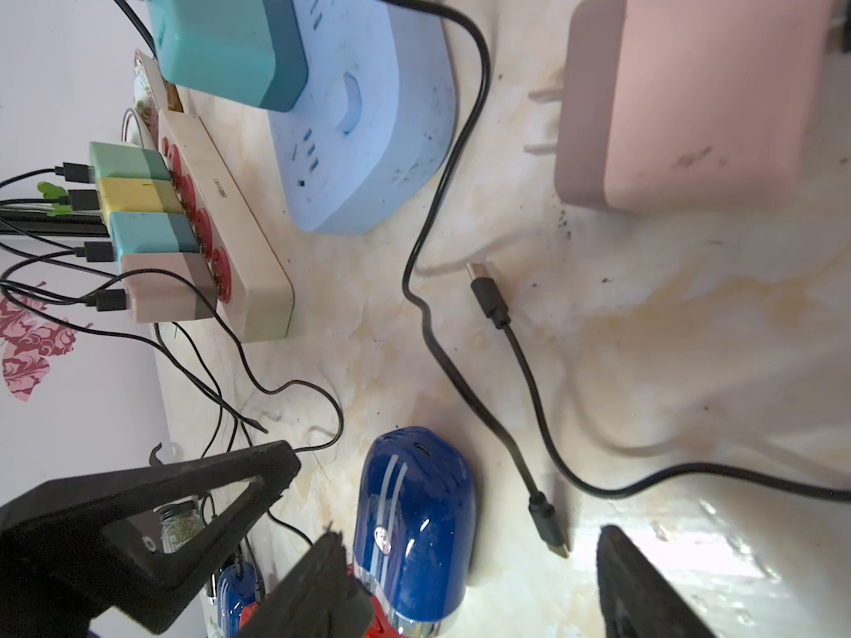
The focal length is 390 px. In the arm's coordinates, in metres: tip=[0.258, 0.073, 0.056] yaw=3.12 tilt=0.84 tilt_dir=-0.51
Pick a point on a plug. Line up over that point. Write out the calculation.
Plug: pixel (549, 525)
Where the gripper would land: (570, 487)
Error right in the picture: about -0.007 m
Error up in the picture: about -0.015 m
Picture right, in the arm's axes = (cos(yaw), sin(yaw)) = (cos(3.12), sin(3.12)) = (-1.000, 0.022)
Picture up, in the arm's axes = (-sin(yaw), cos(yaw)) = (-0.022, -1.000)
Move = error right * picture right + error up * picture up = -0.007 * (-1.000, 0.022) + (-0.015) * (-0.022, -1.000) = (0.007, 0.015) m
Target = tip + move = (0.258, 0.073) + (0.007, 0.015) = (0.265, 0.088) m
Length of the move = sqrt(0.007^2 + 0.015^2) = 0.017 m
Already lined up (within 0.02 m)? 0.017 < 0.02, so yes
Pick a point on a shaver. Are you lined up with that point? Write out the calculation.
Shaver: pixel (415, 525)
Where the gripper would land: (570, 487)
Error right in the picture: about -0.050 m
Error up in the picture: about -0.023 m
Picture right, in the arm's axes = (cos(yaw), sin(yaw)) = (cos(3.12), sin(3.12)) = (-1.000, 0.022)
Picture up, in the arm's axes = (-sin(yaw), cos(yaw)) = (-0.022, -1.000)
Move = error right * picture right + error up * picture up = -0.050 * (-1.000, 0.022) + (-0.023) * (-0.022, -1.000) = (0.051, 0.022) m
Target = tip + move = (0.258, 0.073) + (0.051, 0.022) = (0.309, 0.095) m
Length of the move = sqrt(0.051^2 + 0.022^2) = 0.056 m
Lined up (within 0.02 m)? 0.056 >= 0.02, so no
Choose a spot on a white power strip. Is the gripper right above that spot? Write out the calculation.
White power strip: pixel (228, 235)
Where the gripper would land: (570, 487)
Error right in the picture: about -0.256 m
Error up in the picture: about 0.091 m
Picture right, in the arm's axes = (cos(yaw), sin(yaw)) = (cos(3.12), sin(3.12)) = (-1.000, 0.022)
Picture up, in the arm's axes = (-sin(yaw), cos(yaw)) = (-0.022, -1.000)
Move = error right * picture right + error up * picture up = -0.256 * (-1.000, 0.022) + 0.091 * (-0.022, -1.000) = (0.254, -0.097) m
Target = tip + move = (0.258, 0.073) + (0.254, -0.097) = (0.512, -0.024) m
Length of the move = sqrt(0.254^2 + (-0.097)^2) = 0.272 m
Lined up (within 0.02 m)? 0.272 >= 0.02, so no
